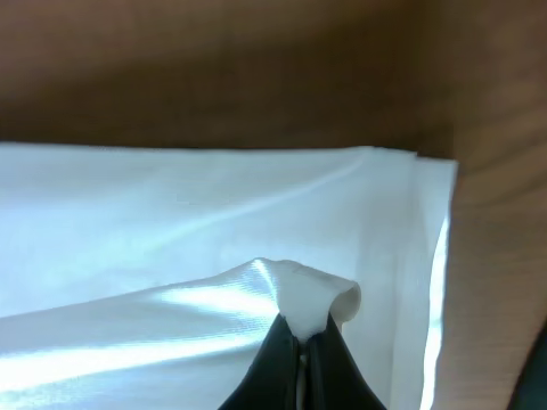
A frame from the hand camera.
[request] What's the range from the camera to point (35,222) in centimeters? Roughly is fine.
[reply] 25
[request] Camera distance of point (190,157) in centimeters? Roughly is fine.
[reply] 21
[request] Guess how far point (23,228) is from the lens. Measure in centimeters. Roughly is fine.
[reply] 25
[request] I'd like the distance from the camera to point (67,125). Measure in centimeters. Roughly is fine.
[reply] 22
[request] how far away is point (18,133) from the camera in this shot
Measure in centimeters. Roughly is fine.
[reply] 23
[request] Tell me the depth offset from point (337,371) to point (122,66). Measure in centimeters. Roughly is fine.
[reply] 13
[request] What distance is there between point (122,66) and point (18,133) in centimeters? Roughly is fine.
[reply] 8
